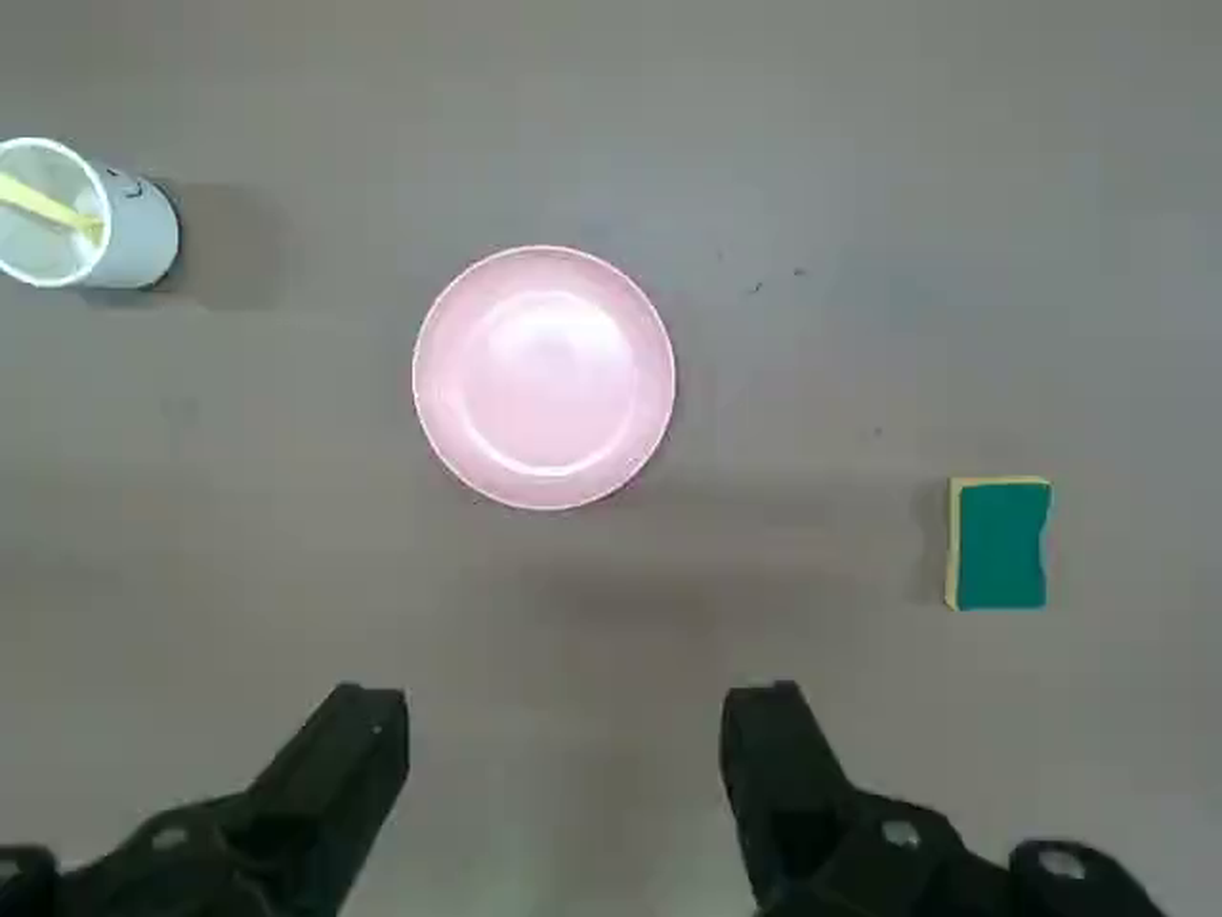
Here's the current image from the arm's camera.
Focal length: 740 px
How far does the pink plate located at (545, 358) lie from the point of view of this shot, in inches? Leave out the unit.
22.6
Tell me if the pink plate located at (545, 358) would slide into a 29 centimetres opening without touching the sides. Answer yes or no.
Yes
